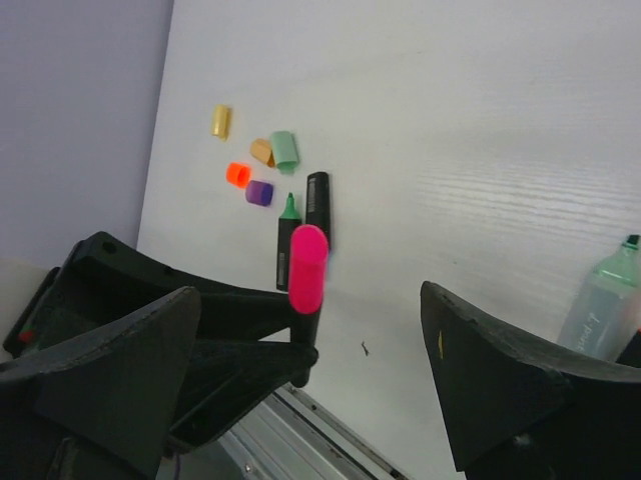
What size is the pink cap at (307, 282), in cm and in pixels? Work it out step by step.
Physical span ≈ 4.0 cm
Edges: (306, 313), (310, 225)
Span in pixels = √((310 - 306)² + (313 - 225)²) = 88 px
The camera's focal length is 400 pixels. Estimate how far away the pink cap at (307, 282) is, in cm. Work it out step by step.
Depth = focal length · physical span / span in pixels = 400 · 4.0 / 88 = 18.2 cm
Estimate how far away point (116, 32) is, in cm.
65.8
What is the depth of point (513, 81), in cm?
24.7
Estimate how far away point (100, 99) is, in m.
0.666
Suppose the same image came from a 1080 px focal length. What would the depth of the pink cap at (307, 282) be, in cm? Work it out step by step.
Depth = focal length · physical span / span in pixels = 1080 · 4.0 / 88 = 49.1 cm
